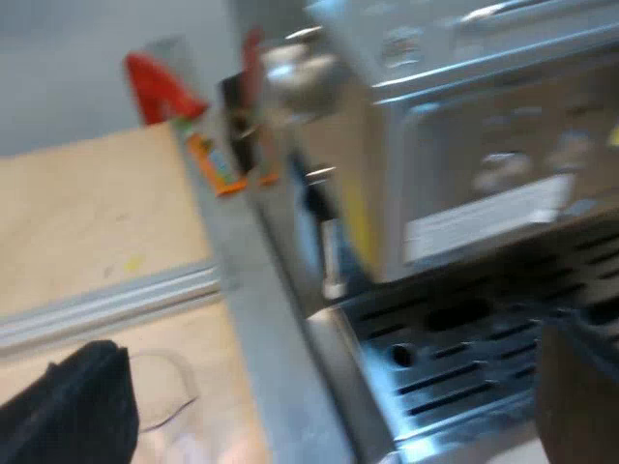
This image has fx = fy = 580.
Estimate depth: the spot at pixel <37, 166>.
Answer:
Approximately 65.0 centimetres.
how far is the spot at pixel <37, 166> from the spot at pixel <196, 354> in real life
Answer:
Approximately 31.7 centimetres.
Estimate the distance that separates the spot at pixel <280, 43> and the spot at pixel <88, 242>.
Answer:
Approximately 37.9 centimetres.
